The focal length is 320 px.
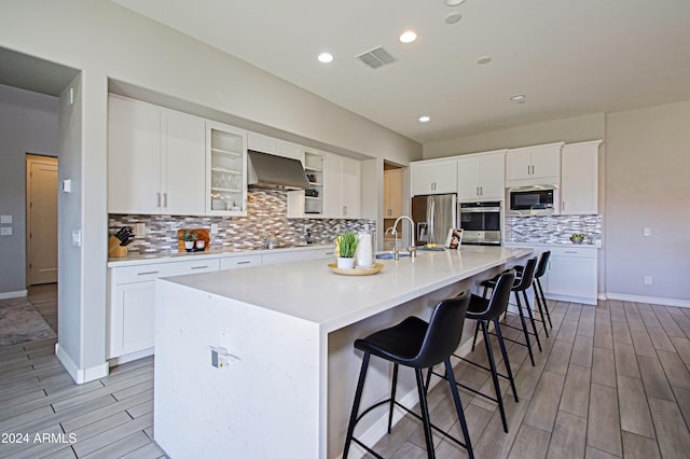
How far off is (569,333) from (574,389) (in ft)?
4.74

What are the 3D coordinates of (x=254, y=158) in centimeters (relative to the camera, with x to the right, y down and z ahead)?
(-110, -87, 396)

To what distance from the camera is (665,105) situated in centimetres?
473

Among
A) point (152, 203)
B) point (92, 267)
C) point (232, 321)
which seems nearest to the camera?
point (232, 321)

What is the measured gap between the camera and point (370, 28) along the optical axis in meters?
2.91

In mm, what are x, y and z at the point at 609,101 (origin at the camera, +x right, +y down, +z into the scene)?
(3753, -1811, 4578)

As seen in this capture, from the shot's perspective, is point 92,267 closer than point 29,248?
Yes

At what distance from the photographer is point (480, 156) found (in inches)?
226

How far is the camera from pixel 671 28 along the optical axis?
2.89 meters

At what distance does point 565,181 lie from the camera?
16.6ft

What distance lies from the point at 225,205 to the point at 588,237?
5.46 metres

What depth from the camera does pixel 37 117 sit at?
528 centimetres

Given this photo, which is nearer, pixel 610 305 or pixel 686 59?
pixel 686 59

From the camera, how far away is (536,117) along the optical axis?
5254 millimetres

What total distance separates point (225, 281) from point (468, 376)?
78.8 inches

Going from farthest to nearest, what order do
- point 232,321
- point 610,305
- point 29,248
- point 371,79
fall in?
point 29,248 → point 610,305 → point 371,79 → point 232,321

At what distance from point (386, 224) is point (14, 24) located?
6058 mm

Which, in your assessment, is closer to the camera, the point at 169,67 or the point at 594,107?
the point at 169,67

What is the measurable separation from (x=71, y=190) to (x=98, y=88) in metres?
0.85

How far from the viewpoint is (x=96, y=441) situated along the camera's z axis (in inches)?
70.9

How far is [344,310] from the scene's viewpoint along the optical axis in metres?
1.13

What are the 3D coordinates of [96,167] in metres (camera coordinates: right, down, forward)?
(-1.92, -0.48, 2.49)

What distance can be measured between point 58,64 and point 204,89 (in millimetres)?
1091
